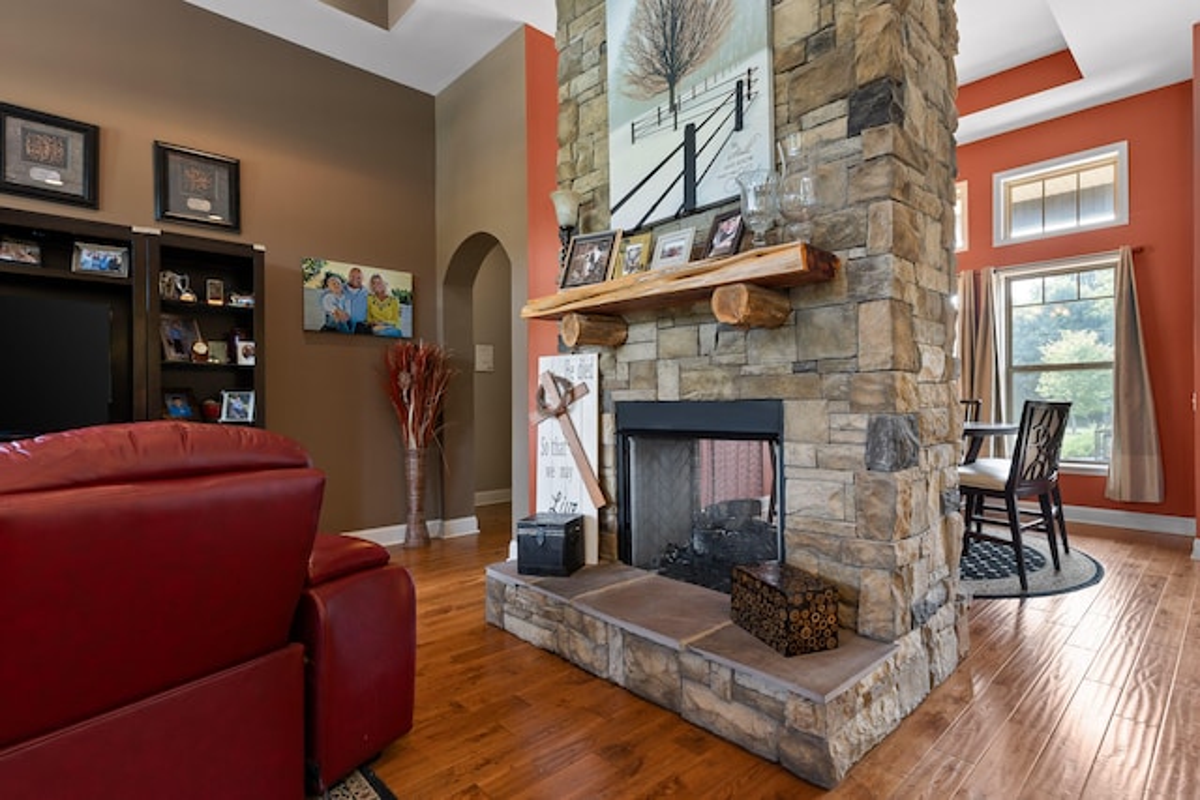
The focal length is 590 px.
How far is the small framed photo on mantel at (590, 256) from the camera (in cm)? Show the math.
Edge pixels: (560, 288), (621, 232)
Real span ≈ 37.2 cm
Span in pixels = √((621 − 560)² + (288 − 232)²) = 83 px
Depth = focal length × real span ÷ span in pixels = 590 × 37.2 ÷ 83 = 264.4 cm
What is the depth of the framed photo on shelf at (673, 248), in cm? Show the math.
Edge pixels: (653, 248), (692, 248)
Real span ≈ 15.8 cm
Span in pixels = 692 − 653 = 39 px
Depth = focal length × real span ÷ span in pixels = 590 × 15.8 ÷ 39 = 239.0 cm
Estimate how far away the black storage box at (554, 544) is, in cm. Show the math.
Edge pixels: (516, 544), (584, 545)
Real span ≈ 29.2 cm
Span in pixels = √((584 − 516)² + (545 − 544)²) = 68 px
Depth = focal length × real span ÷ span in pixels = 590 × 29.2 ÷ 68 = 253.4 cm
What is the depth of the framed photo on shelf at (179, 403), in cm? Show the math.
Edge pixels: (164, 410), (199, 410)
Real span ≈ 20.3 cm
Span in pixels = 199 − 164 = 35 px
Depth = focal length × real span ÷ span in pixels = 590 × 20.3 ÷ 35 = 342.2 cm
